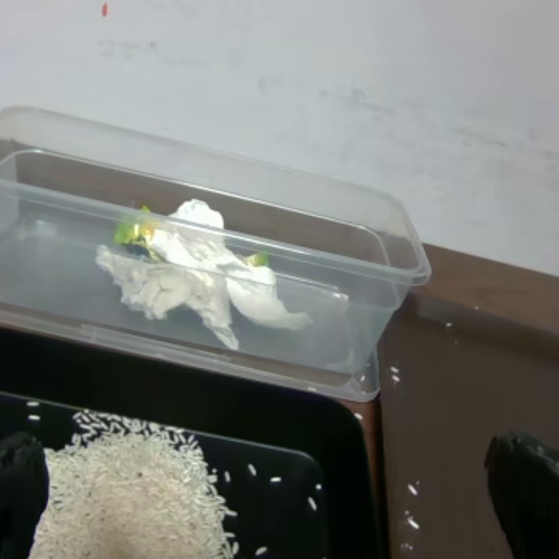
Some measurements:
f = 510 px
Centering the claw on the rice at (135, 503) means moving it 0.063m left and 0.133m down.
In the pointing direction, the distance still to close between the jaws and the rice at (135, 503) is 0.101m.
